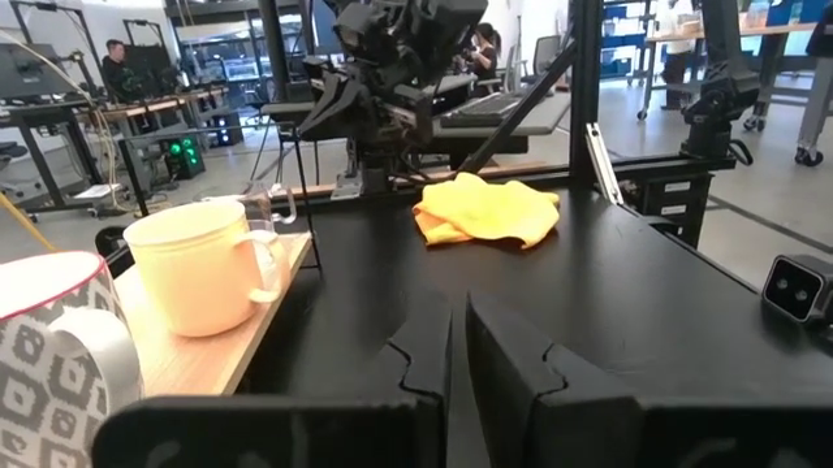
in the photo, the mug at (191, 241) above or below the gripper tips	above
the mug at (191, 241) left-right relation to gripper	left
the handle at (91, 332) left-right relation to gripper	left
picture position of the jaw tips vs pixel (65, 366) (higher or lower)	higher
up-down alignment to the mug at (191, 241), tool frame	down 5 centimeters
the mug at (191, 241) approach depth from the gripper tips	17 centimeters
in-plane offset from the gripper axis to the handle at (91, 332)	left 16 centimeters; down 5 centimeters
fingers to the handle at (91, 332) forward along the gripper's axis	6 centimeters
